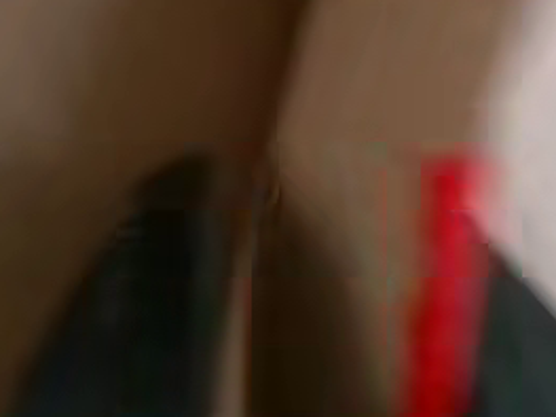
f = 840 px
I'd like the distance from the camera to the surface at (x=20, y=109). Roughly 9.8 centimetres
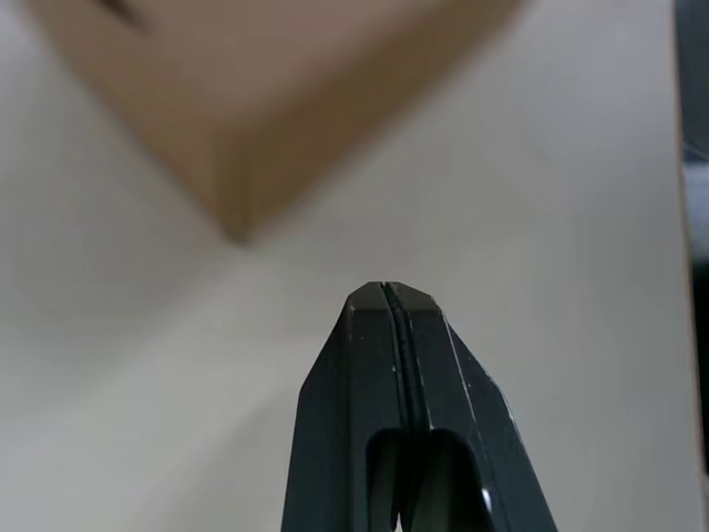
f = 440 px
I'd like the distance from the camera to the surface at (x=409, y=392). Roughly 6.2 centimetres
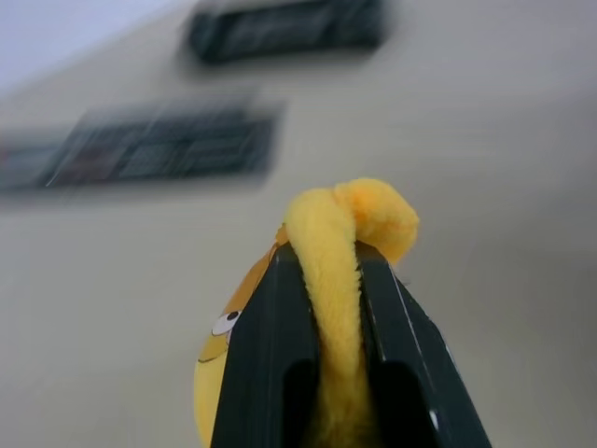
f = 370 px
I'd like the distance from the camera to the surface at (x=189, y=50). Roughly 43.0 centimetres
